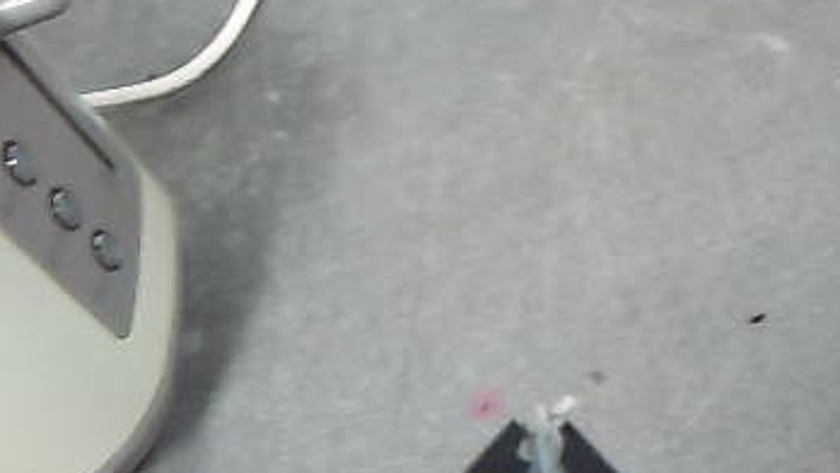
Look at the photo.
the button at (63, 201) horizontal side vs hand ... left
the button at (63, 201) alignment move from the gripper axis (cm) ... left 14.8 / down 3.8
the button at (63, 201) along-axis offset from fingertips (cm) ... 19.5
